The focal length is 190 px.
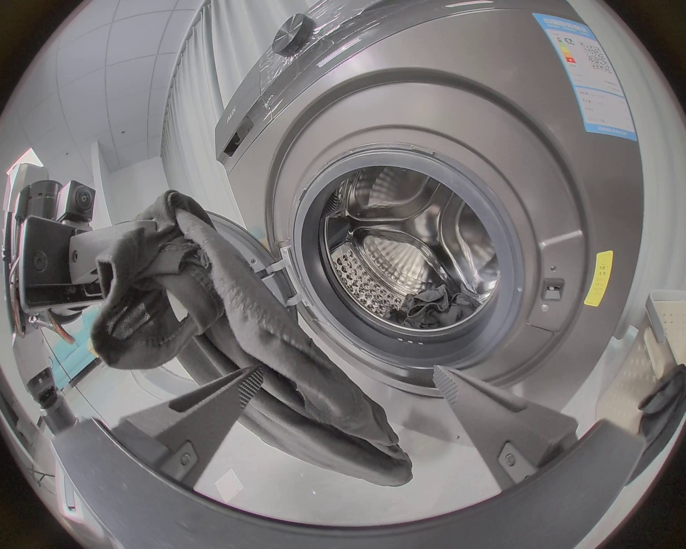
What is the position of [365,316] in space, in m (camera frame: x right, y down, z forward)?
(0.047, 0.089, 0.387)

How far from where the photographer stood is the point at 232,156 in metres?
0.290

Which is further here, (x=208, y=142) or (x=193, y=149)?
(x=193, y=149)

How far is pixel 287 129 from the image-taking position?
19.8 cm

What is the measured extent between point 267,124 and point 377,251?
451mm

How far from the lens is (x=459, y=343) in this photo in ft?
0.755

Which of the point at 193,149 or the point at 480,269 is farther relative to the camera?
the point at 193,149

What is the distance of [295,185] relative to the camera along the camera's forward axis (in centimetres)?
25.2

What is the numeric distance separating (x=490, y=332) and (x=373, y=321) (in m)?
0.234

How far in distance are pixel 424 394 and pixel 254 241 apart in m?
0.420

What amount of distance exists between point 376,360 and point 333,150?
1.137ft

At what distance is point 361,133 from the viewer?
165mm

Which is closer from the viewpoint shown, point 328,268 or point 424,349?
point 424,349

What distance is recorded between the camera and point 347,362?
0.383 metres

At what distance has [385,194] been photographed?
47.5 cm

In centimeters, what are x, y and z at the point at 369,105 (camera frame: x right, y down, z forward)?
(2.5, -16.6, 14.2)

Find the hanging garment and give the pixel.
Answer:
(286,358)

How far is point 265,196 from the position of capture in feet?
0.952
